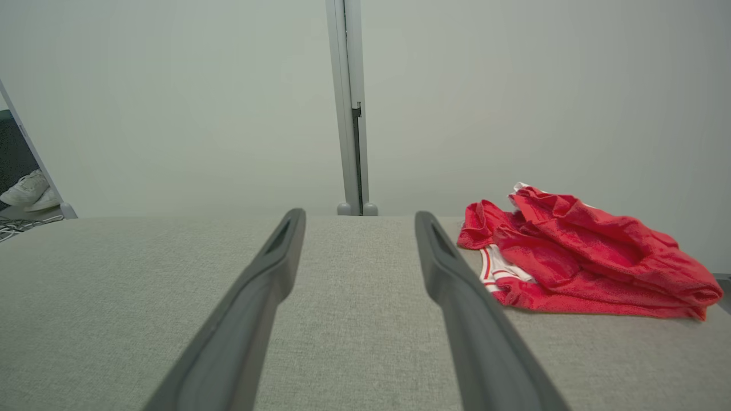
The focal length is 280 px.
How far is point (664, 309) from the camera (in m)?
0.242
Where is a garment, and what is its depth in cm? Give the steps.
Pixel: (577, 262)
Edge pixels: (578, 313), (604, 212)
Span in pixels = √((604 − 578)² + (313 − 212)²) = 104 px
True span ≈ 9.7 cm
Distance from the camera = focal length × true span / span in pixels = 280 × 9.7 / 104 = 26.1 cm
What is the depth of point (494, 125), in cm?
60.3
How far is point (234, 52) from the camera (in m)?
0.605
